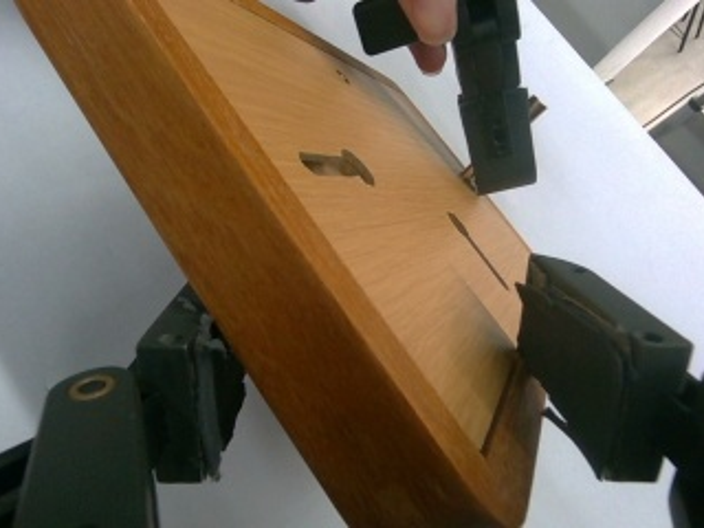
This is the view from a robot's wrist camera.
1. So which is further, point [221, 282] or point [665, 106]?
point [665, 106]
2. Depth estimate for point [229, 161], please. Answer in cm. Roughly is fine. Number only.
6
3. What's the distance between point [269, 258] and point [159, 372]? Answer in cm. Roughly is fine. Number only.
2
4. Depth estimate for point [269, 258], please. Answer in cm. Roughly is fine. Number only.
6
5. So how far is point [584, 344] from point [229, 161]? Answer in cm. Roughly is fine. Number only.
6
